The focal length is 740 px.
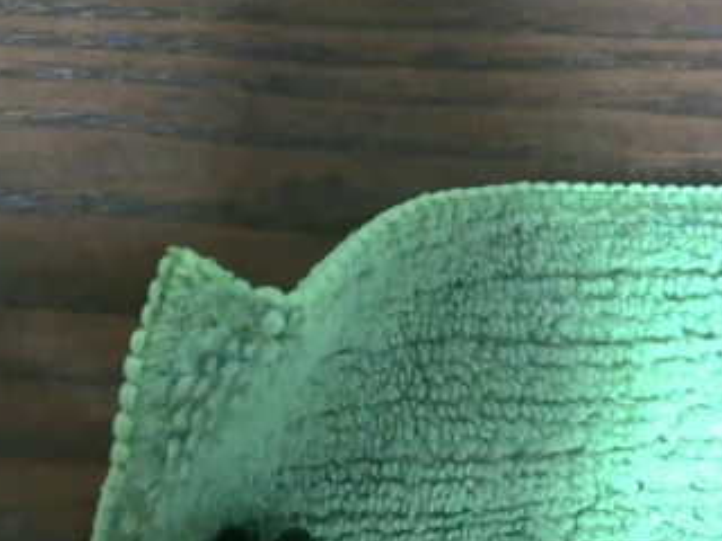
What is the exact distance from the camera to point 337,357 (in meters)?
0.09

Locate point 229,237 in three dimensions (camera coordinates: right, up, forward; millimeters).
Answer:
(-18, 4, 96)

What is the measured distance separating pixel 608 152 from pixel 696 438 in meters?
0.04

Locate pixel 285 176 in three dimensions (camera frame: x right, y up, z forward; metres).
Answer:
(-0.010, 0.012, 0.098)

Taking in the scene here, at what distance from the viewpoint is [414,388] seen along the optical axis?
0.314 ft

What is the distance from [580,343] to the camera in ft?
0.33

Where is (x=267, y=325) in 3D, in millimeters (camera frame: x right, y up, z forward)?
(-12, -7, 90)

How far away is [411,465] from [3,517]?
53 mm

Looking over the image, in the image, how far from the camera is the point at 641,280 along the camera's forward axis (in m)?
0.10

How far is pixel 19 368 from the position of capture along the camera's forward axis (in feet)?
0.29

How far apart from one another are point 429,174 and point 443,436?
3.5cm

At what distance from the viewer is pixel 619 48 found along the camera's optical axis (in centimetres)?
10.9

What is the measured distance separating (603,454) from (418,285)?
3.3cm

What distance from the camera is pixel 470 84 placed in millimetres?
104

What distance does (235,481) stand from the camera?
90mm

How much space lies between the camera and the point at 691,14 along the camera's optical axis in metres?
0.11

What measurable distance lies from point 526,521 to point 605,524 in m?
0.01

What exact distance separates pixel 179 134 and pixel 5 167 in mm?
23
